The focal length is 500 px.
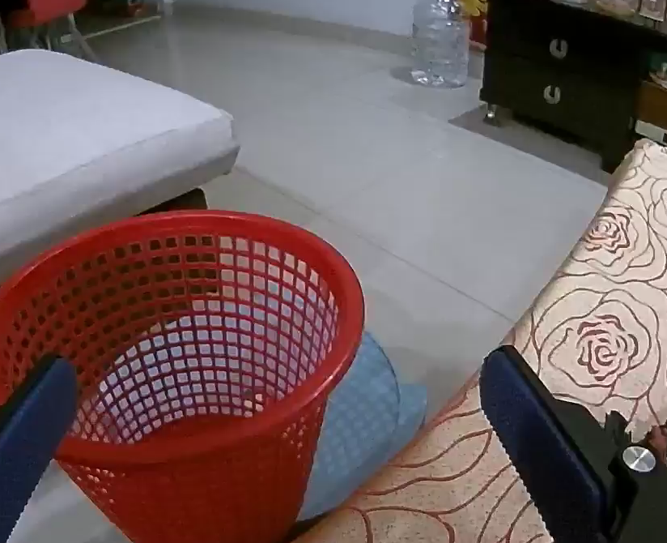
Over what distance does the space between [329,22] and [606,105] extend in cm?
162.7

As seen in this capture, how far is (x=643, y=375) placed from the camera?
286 mm

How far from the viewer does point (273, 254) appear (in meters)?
0.327

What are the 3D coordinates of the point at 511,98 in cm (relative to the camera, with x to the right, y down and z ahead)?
(56.0, -51.6, 141.1)

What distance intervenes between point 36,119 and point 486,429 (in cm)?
62.6

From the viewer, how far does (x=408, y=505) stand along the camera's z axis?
0.764ft

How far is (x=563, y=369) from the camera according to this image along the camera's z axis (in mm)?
297

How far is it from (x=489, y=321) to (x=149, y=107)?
678 millimetres

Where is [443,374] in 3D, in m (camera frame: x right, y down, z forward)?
(0.183, 0.172, 0.807)

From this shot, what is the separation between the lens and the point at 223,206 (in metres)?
1.203

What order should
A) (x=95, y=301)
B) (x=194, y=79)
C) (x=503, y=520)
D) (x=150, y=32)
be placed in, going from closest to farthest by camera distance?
1. (x=503, y=520)
2. (x=95, y=301)
3. (x=194, y=79)
4. (x=150, y=32)

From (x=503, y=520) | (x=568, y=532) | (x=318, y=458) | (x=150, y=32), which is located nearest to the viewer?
(x=568, y=532)

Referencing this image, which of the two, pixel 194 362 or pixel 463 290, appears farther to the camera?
pixel 463 290

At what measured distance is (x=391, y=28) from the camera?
213.3cm

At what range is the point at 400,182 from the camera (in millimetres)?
1263

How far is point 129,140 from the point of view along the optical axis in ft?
1.664

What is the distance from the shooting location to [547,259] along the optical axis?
1.021 m

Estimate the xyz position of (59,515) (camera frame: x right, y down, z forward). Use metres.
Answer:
(-0.370, 0.357, 0.567)

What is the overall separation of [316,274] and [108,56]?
9.288 ft

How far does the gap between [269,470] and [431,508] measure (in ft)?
0.276

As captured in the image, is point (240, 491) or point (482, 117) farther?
point (482, 117)

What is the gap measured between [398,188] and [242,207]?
0.394 m

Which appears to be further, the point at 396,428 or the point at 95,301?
the point at 396,428
